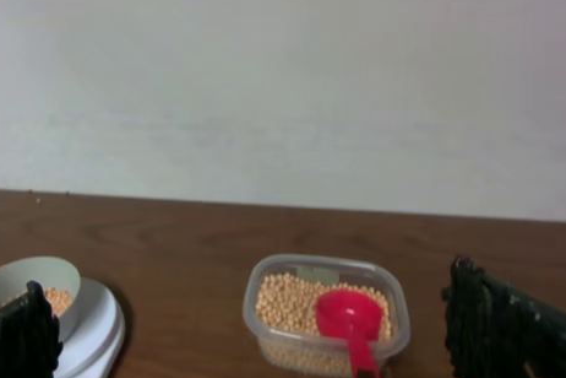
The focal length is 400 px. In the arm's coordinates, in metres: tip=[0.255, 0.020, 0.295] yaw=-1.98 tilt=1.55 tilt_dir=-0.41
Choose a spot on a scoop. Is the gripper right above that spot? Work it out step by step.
Scoop: at (348, 314)
Going straight down, the gripper lands: below the image
Offset right in the image ≈ 0.111 m
Offset up in the image ≈ 0.238 m
Image right, in the arm's axes = (cos(yaw), sin(yaw)) = (cos(-1.98), sin(-1.98)) = (-0.398, -0.917)
Image up, in the arm's axes = (-sin(yaw), cos(yaw)) = (0.917, -0.398)
Move = offset right × image right + offset up × image up = 0.111 × (-0.398, -0.917) + 0.238 × (0.917, -0.398) = (0.174, -0.197) m
Goal = tip + move = (0.255, 0.020) + (0.174, -0.197) = (0.429, -0.177) m
Distance to move = √(0.174² + (-0.197)²) = 0.263 m
Lined up (within 0.02 m)? 0.263 ≥ 0.02, so no
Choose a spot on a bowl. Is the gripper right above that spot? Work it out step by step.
Bowl: at (52, 271)
Going straight down, the gripper lands: below the image
Offset right in the image ≈ -0.218 m
Offset up in the image ≈ 0.286 m
Image right, in the arm's axes = (cos(yaw), sin(yaw)) = (cos(-1.98), sin(-1.98)) = (-0.398, -0.917)
Image up, in the arm's axes = (-sin(yaw), cos(yaw)) = (0.917, -0.398)
Move = offset right × image right + offset up × image up = -0.218 × (-0.398, -0.917) + 0.286 × (0.917, -0.398) = (0.349, 0.086) m
Goal = tip + move = (0.255, 0.020) + (0.349, 0.086) = (0.604, 0.106) m
Distance to move = √(0.349² + 0.086²) = 0.359 m
Lined up (within 0.02 m)? 0.359 ≥ 0.02, so no
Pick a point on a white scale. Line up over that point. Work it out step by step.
White scale: at (92, 345)
Going straight down, the gripper lands: below the image
Offset right in the image ≈ -0.152 m
Offset up in the image ≈ 0.212 m
Image right, in the arm's axes = (cos(yaw), sin(yaw)) = (cos(-1.98), sin(-1.98)) = (-0.398, -0.917)
Image up, in the arm's axes = (-sin(yaw), cos(yaw)) = (0.917, -0.398)
Move = offset right × image right + offset up × image up = -0.152 × (-0.398, -0.917) + 0.212 × (0.917, -0.398) = (0.255, 0.055) m
Goal = tip + move = (0.255, 0.020) + (0.255, 0.055) = (0.510, 0.075) m
Distance to move = √(0.255² + 0.055²) = 0.261 m
Already lined up (within 0.02 m)? 0.261 ≥ 0.02, so no
